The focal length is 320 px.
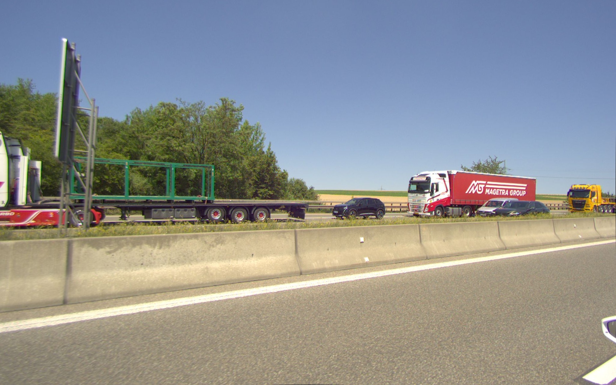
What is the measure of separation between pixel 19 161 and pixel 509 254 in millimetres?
20033

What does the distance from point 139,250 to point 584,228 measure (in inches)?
629

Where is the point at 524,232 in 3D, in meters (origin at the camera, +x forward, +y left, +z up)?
(10.50, -7.12, -1.21)

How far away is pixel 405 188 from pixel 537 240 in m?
17.7

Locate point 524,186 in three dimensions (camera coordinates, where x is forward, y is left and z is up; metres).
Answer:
(33.20, -22.45, 0.88)

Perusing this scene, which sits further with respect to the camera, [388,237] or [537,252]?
[537,252]

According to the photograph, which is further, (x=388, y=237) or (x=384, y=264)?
(x=388, y=237)

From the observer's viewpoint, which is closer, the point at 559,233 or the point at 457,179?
the point at 559,233

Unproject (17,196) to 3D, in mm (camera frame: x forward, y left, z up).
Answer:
(14713, 13623, -73)

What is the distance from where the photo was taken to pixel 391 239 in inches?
293

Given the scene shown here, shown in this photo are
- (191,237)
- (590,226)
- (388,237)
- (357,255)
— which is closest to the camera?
(191,237)

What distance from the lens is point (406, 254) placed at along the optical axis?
24.4 feet

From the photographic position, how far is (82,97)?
5723mm

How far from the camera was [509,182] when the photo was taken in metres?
31.9

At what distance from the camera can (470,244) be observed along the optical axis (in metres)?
8.83

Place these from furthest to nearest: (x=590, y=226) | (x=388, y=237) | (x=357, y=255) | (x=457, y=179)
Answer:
(x=457, y=179), (x=590, y=226), (x=388, y=237), (x=357, y=255)

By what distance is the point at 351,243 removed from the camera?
6837 mm

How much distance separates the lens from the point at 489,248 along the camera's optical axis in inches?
355

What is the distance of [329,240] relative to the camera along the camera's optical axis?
6.50 m

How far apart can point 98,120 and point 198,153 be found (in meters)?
13.0

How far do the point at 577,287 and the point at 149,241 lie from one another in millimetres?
7063

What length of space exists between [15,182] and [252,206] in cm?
1098

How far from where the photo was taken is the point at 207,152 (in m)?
35.8
